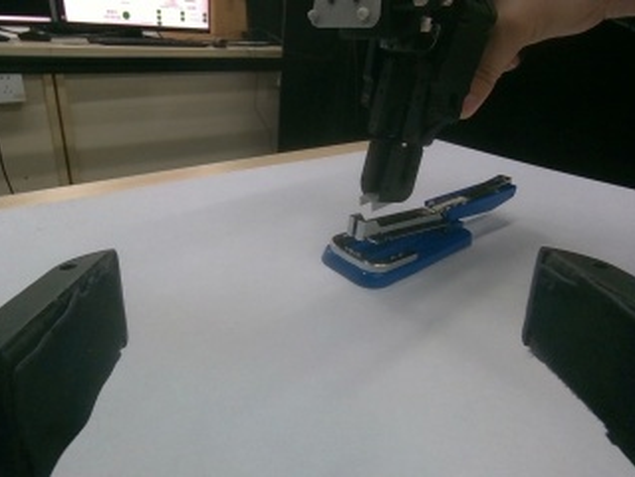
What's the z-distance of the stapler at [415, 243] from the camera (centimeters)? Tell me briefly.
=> Maybe 33.5cm.
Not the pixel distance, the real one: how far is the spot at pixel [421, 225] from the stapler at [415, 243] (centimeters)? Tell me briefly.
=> Roughly 1.8cm in a straight line.
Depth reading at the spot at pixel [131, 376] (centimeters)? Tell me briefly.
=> About 20.7cm from the camera.
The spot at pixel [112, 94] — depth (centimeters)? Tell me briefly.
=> It's about 128.4cm away.
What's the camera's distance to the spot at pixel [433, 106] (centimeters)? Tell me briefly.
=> I'd estimate 26.4cm.
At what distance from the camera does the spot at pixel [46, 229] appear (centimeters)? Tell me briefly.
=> I'd say 32.8cm.
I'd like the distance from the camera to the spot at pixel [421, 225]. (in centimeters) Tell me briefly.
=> The spot at pixel [421, 225] sits about 34.4cm away.
